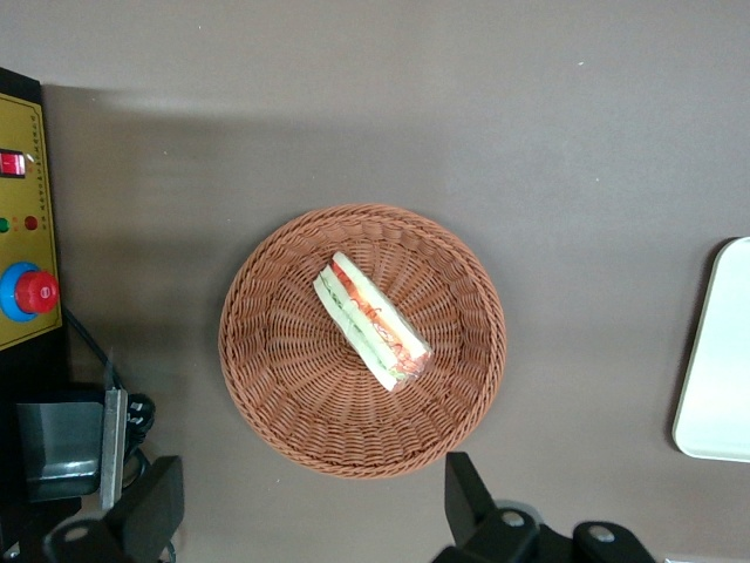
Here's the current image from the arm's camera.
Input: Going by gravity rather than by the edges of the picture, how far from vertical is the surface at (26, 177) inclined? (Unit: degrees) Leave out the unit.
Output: 5
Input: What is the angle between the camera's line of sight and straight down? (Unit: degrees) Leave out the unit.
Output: 9
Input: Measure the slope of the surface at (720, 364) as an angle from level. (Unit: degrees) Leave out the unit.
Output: 1
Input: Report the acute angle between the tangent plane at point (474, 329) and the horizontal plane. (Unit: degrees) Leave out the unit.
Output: 61
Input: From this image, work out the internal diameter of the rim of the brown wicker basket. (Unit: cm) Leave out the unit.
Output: 27.3
